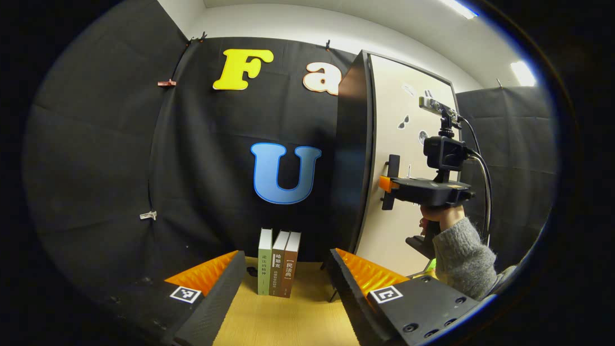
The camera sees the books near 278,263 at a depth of 496 millimetres.
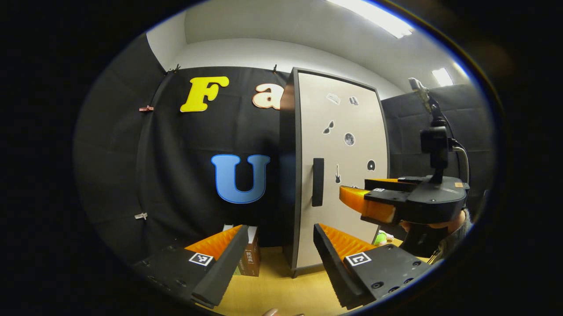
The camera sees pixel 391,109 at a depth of 1041 millimetres.
